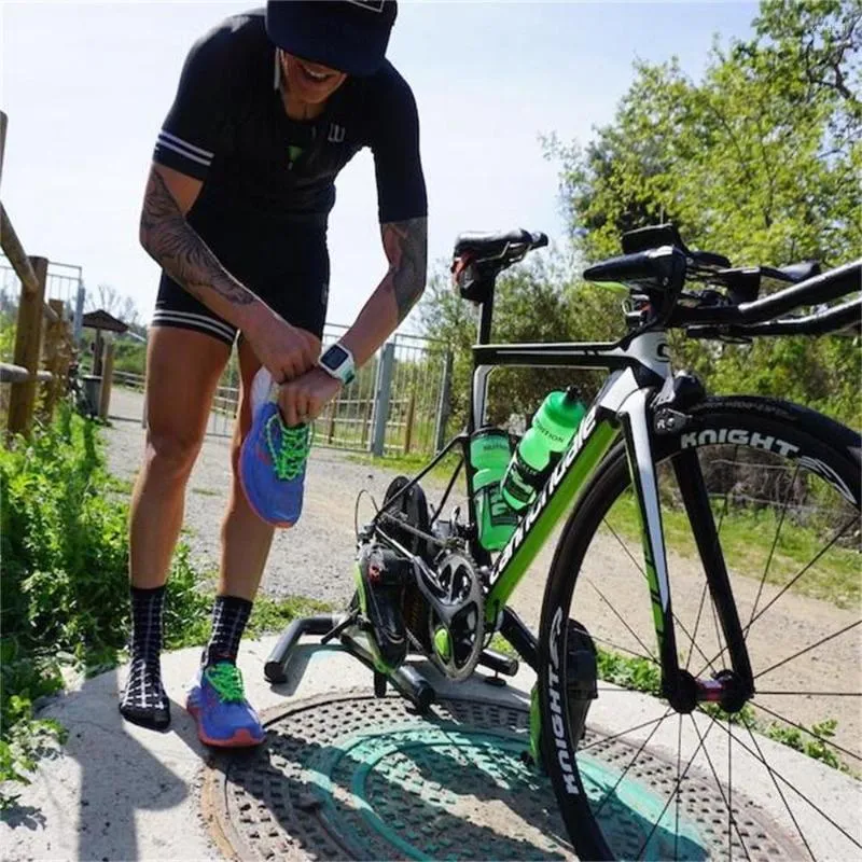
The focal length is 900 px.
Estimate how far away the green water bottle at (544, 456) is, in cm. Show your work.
Endpoints: (576, 388), (506, 504)
Actual size ≈ 33.6 cm
Size in pixels = √((576 - 506)² + (504 - 388)²) = 135 px
Distance from the camera = focal length · actual size / size in pixels = 900 · 33.6 / 135 = 224.0 cm
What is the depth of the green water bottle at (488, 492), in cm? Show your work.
Endpoints: (487, 428), (499, 551)
Actual size ≈ 33.8 cm
Size in pixels = √((499 - 487)² + (551 - 428)²) = 124 px
Distance from the camera = focal length · actual size / size in pixels = 900 · 33.8 / 124 = 245.3 cm
